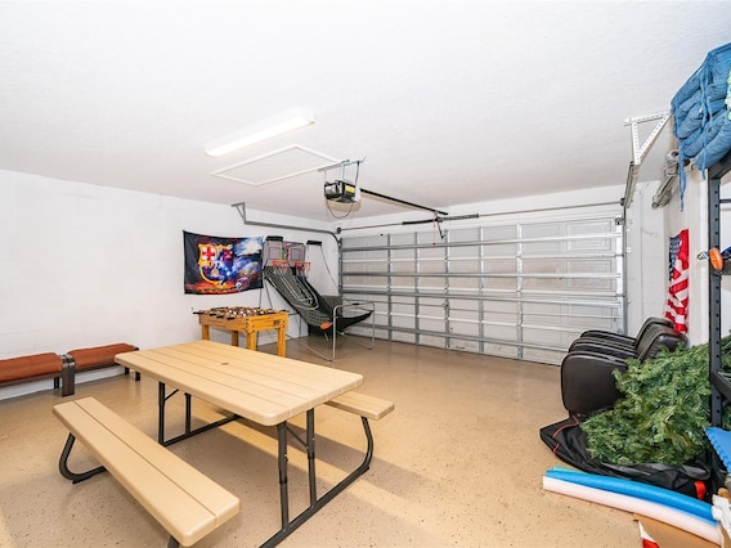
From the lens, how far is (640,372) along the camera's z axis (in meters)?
2.28

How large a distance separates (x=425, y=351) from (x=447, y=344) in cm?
49

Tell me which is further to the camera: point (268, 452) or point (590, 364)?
point (590, 364)

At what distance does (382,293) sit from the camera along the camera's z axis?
6.81 metres

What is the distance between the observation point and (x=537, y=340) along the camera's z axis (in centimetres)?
528

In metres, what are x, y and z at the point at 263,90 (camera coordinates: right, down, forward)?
(-0.62, -1.10, 2.03)

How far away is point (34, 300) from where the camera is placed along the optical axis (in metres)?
3.64

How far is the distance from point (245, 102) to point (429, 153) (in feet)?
5.74

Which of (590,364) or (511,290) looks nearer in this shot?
(590,364)

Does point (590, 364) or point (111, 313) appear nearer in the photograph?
point (590, 364)

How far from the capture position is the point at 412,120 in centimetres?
252

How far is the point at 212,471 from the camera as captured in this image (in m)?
2.24

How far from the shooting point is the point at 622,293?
4646mm

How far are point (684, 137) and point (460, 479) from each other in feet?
7.68

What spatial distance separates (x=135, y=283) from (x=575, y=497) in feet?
16.7

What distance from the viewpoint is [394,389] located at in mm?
3926

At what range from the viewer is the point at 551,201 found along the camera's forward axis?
5.09 metres

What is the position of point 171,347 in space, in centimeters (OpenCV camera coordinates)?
(-164, 63, 282)

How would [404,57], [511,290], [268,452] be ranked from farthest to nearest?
1. [511,290]
2. [268,452]
3. [404,57]

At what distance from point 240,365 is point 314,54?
1.95 m

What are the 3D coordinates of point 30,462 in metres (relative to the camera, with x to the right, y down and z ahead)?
(-2.38, 1.34, 2.31)

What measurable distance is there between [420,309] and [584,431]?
3.83m

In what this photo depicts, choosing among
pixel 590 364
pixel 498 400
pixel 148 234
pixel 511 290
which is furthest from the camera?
pixel 511 290
